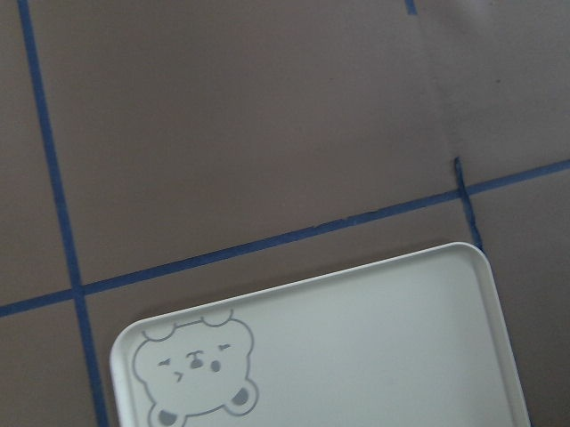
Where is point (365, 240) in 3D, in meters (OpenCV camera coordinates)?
(0.083, 0.026, 0.429)

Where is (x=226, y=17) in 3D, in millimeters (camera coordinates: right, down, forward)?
(-62, -211, 440)

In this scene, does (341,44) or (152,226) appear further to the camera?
(341,44)

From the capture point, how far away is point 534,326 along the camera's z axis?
44.0 cm

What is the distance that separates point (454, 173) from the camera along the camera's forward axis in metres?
0.450

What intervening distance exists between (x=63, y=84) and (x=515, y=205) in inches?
19.26

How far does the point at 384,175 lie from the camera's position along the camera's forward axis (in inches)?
17.31

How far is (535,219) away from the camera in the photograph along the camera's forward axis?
17.90 inches

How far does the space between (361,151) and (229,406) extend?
0.286m

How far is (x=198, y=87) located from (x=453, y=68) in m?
0.283

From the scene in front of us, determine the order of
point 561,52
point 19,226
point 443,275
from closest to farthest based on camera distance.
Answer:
point 19,226, point 443,275, point 561,52

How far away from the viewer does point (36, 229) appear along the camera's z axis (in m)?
0.392

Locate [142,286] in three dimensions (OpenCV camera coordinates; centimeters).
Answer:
(-13.7, 6.7, 39.7)

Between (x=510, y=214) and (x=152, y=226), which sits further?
(x=510, y=214)

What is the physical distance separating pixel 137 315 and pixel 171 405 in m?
0.089

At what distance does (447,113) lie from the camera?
1.499 feet

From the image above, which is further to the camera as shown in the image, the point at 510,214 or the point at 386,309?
the point at 510,214

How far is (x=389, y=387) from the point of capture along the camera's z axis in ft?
1.354

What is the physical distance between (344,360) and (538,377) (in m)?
0.211

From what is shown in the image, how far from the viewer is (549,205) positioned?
0.458 meters

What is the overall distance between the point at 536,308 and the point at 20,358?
0.516 m

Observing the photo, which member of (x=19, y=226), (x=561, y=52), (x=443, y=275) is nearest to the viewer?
(x=19, y=226)

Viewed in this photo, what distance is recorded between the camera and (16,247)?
1.272ft
